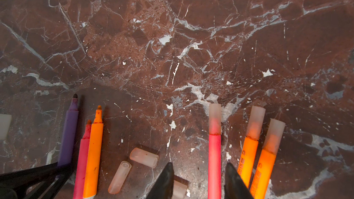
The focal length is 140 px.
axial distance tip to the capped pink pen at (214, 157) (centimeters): 5.4
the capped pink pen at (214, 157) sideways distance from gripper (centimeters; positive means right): 2.2
